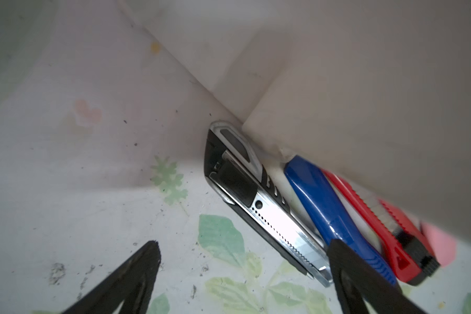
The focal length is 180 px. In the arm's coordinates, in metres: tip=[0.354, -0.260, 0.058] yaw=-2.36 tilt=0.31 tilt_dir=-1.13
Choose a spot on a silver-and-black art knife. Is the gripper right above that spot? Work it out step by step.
Silver-and-black art knife: pixel (260, 207)
Going straight down, the gripper lands at: (241, 220)
Error right in the image ≈ 0.013 m
Error up in the image ≈ 0.010 m
Image right, in the arm's axes = (cos(yaw), sin(yaw)) = (cos(-2.36), sin(-2.36)) = (-0.710, -0.704)
Image up, in the arm's axes = (-sin(yaw), cos(yaw)) = (0.704, -0.710)
Move = error right · image right + error up · image up = 0.013 · (-0.710, -0.704) + 0.010 · (0.704, -0.710) = (-0.002, -0.016) m
Goal = tip + move = (0.354, -0.260) + (-0.002, -0.016) = (0.352, -0.276) m
Length of the move = √((-0.002)² + (-0.016)²) = 0.016 m
Lined up (within 0.02 m)? 0.016 < 0.02, so yes
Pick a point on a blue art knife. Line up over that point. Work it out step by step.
Blue art knife: pixel (326, 207)
Going straight down, the gripper lands at: (241, 220)
Error right in the image ≈ 0.066 m
Error up in the image ≈ 0.004 m
Image right, in the arm's axes = (cos(yaw), sin(yaw)) = (cos(-2.36), sin(-2.36)) = (-0.710, -0.704)
Image up, in the arm's axes = (-sin(yaw), cos(yaw)) = (0.704, -0.710)
Move = error right · image right + error up · image up = 0.066 · (-0.710, -0.704) + 0.004 · (0.704, -0.710) = (-0.044, -0.049) m
Goal = tip + move = (0.354, -0.260) + (-0.044, -0.049) = (0.310, -0.309) m
Length of the move = √((-0.044)² + (-0.049)²) = 0.066 m
Lined up to begin with (within 0.02 m)? 0.066 ≥ 0.02, so no
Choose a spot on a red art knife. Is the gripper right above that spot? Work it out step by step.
Red art knife: pixel (380, 225)
Going straight down, the gripper lands at: (241, 220)
Error right in the image ≈ 0.115 m
Error up in the image ≈ -0.015 m
Image right, in the arm's axes = (cos(yaw), sin(yaw)) = (cos(-2.36), sin(-2.36)) = (-0.710, -0.704)
Image up, in the arm's axes = (-sin(yaw), cos(yaw)) = (0.704, -0.710)
Move = error right · image right + error up · image up = 0.115 · (-0.710, -0.704) + (-0.015) · (0.704, -0.710) = (-0.092, -0.070) m
Goal = tip + move = (0.354, -0.260) + (-0.092, -0.070) = (0.262, -0.330) m
Length of the move = √((-0.092)² + (-0.070)²) = 0.116 m
Lined up (within 0.02 m)? 0.116 ≥ 0.02, so no
